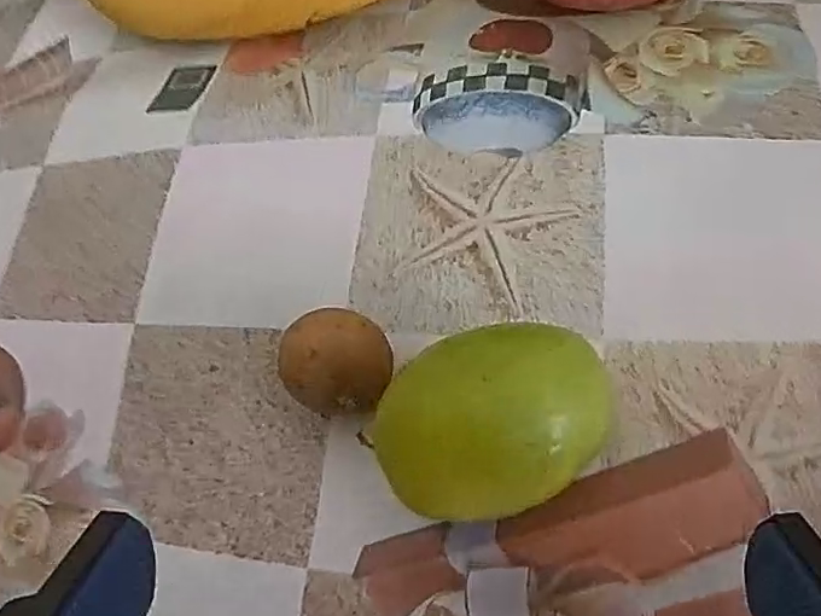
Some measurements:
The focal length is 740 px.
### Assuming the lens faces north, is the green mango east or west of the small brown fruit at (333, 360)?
east

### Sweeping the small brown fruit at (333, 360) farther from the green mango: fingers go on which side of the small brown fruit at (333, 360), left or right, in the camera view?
right

